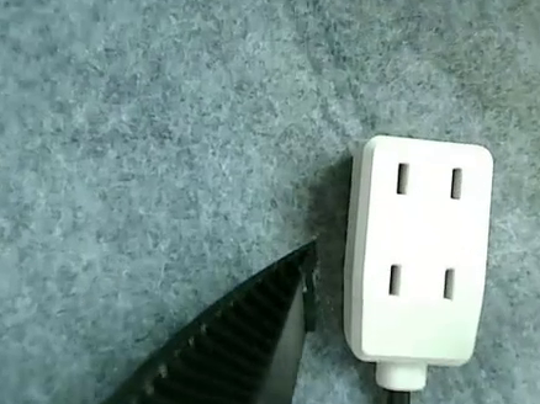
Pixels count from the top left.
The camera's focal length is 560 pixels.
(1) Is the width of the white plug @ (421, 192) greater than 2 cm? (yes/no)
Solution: yes
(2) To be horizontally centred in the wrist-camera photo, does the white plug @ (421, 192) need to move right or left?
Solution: left
